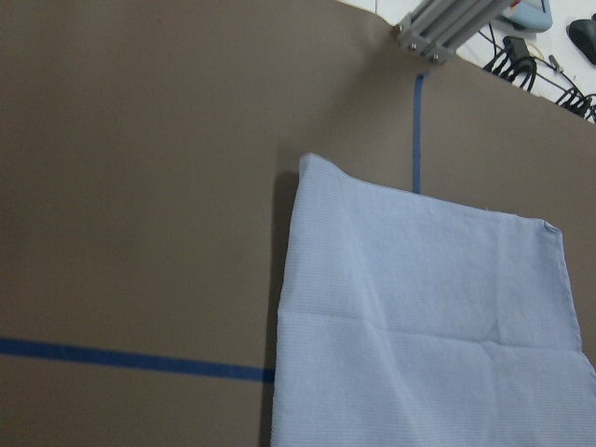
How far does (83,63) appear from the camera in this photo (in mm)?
331

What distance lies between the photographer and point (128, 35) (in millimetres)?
355

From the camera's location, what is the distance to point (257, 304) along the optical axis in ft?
1.10

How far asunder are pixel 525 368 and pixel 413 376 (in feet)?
0.47

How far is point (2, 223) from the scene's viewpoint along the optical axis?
0.28 m

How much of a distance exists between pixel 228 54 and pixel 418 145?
215 mm

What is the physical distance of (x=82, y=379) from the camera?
27.2cm

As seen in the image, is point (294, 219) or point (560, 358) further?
point (560, 358)

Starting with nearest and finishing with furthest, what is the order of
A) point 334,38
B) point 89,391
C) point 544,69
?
1. point 89,391
2. point 334,38
3. point 544,69

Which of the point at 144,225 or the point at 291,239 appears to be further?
the point at 291,239

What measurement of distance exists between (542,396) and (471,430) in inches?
4.12

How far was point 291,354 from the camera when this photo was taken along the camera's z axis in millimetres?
330

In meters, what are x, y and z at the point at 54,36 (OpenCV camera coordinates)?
(-0.185, -0.144, 0.328)

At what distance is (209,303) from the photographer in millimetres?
320

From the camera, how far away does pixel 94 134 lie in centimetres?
31.9

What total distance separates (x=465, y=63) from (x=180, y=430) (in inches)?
20.03

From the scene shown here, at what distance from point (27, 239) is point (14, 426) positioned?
113mm

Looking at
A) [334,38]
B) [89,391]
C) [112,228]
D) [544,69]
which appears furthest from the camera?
[544,69]

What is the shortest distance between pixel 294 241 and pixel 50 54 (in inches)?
9.16

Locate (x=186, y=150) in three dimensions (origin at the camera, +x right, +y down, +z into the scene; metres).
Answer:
(-0.089, -0.061, 0.346)

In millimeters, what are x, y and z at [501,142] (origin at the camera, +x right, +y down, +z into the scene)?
(246, -102, 525)

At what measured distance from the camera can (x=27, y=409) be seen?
0.839 ft

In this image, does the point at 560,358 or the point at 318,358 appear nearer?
the point at 318,358
